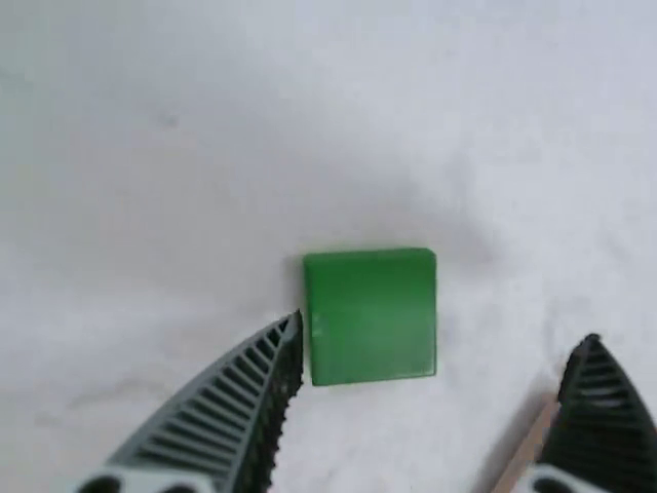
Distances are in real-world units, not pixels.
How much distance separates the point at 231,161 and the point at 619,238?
115mm

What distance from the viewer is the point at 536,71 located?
4.94 inches

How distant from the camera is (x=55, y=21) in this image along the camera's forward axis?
0.353ft

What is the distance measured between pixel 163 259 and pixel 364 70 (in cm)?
7.2

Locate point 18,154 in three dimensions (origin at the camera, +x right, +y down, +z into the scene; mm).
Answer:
(-75, -22, 112)

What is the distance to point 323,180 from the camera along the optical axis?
12.3 centimetres

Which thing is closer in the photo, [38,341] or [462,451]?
[38,341]

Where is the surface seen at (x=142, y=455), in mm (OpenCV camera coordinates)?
(-31, 35, 79)

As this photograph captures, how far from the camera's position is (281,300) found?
12.9 centimetres

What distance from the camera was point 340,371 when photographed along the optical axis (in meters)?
0.12

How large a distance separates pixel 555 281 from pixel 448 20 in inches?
3.17

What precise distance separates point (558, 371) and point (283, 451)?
0.290 feet

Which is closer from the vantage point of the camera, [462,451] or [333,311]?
[333,311]

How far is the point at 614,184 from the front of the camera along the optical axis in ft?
0.44

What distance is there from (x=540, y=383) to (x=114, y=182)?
0.14 m

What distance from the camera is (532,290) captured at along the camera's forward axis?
0.14 metres

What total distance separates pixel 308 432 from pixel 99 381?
2.38 inches

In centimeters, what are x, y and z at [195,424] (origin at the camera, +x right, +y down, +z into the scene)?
(-2.4, 3.3, 8.5)

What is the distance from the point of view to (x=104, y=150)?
11.4cm

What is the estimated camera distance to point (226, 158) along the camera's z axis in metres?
0.12
